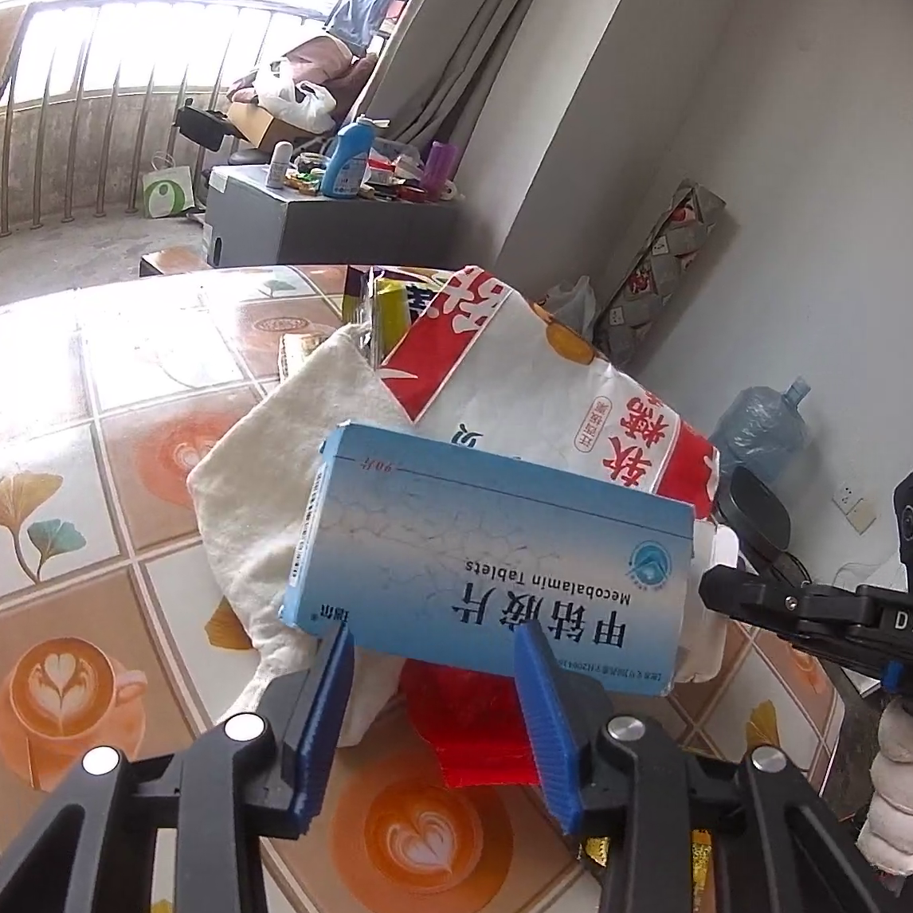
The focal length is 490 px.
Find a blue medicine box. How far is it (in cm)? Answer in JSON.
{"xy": [491, 557], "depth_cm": 15.5}
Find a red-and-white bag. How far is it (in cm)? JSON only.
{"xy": [547, 382], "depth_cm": 22.8}
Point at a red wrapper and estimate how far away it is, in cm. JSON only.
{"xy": [476, 724], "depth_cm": 17.5}
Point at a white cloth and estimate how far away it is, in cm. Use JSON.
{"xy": [300, 453], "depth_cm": 18.9}
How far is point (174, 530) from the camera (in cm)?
19.6
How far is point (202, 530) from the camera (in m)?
0.19
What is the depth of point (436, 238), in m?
1.19
